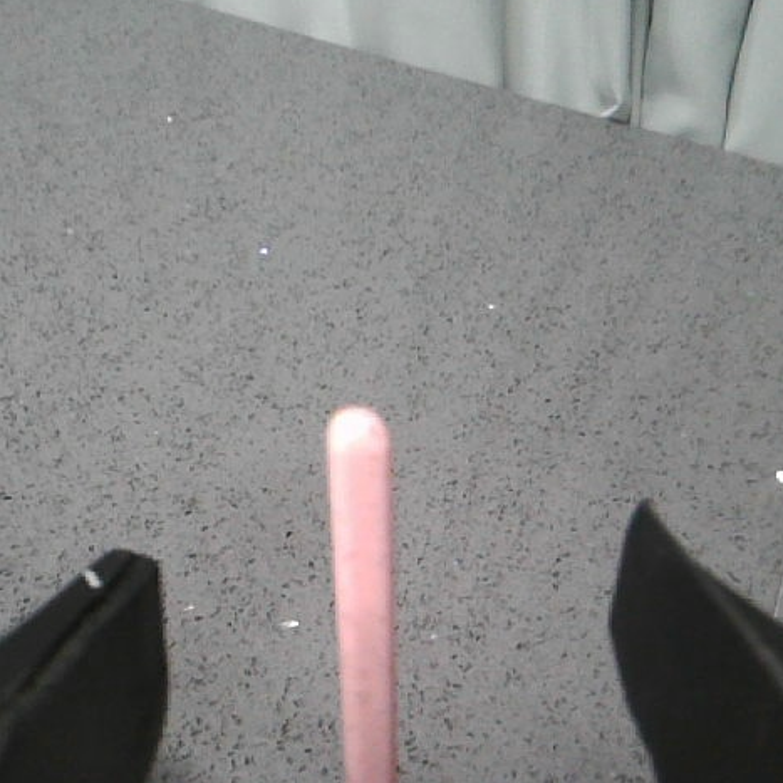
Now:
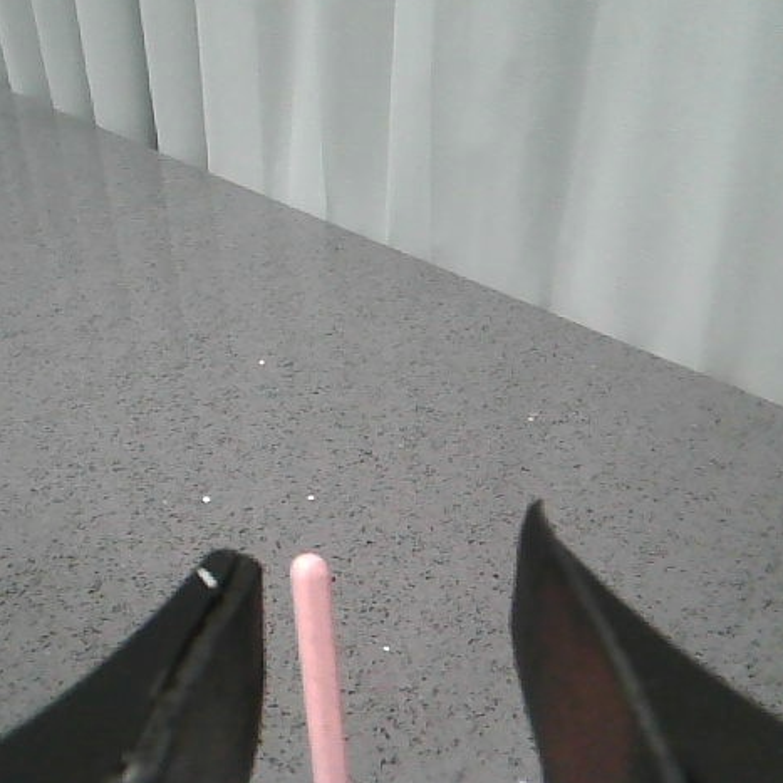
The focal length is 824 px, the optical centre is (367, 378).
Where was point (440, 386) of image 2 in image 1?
[68, 97]
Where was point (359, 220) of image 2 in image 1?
out of view
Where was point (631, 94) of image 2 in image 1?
out of view
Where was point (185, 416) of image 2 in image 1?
out of view
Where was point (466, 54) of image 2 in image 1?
out of view
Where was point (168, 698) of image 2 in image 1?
on the gripper
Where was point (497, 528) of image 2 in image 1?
[120, 231]
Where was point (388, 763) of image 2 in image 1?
out of view
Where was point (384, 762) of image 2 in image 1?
out of view
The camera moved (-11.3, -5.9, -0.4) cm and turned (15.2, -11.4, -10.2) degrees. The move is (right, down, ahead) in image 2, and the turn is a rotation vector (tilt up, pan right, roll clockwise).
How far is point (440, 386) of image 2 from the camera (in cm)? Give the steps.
In image 1: (68, 97)
Lens distortion: small
With the camera's turn undone = (68, 97) rotated by (-15.2, 11.4, 10.2) degrees = (284, 303)
Disparity in x = 284 - 440 = -156 px
Pixels from centre = 284 - 367 = -83 px
Depth = (focal length * move right - pixels from centre * move ahead) / disparity = (824 * (-11.3) - (-83) * (-0.4)) / (-156) = (-9311.2 - 33.2) / (-156) = -9344.4 / (-156) = 59.9 cm
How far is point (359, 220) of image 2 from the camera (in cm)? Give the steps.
In image 1: out of view, so can't triangulate
Depth ~ 82.8 cm
